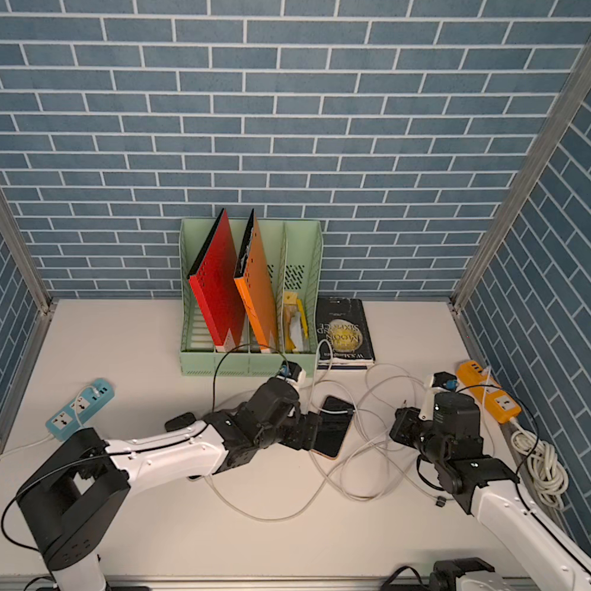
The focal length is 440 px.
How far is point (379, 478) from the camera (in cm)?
90.8
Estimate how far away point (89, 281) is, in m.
1.23
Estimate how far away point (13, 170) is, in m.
0.97
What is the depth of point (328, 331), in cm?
113.3
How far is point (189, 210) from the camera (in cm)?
104.7
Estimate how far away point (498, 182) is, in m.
1.00
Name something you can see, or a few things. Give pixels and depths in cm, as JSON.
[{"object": "red box folder", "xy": [215, 283], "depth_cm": 86.0}, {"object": "yellow packet in organizer", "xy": [295, 325], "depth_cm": 111.8}, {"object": "orange box folder", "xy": [253, 280], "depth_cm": 89.3}, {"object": "black book with gold moon", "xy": [341, 322], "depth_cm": 115.1}, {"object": "teal power strip", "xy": [63, 422], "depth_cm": 95.5}]
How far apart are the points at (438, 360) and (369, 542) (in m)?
0.48
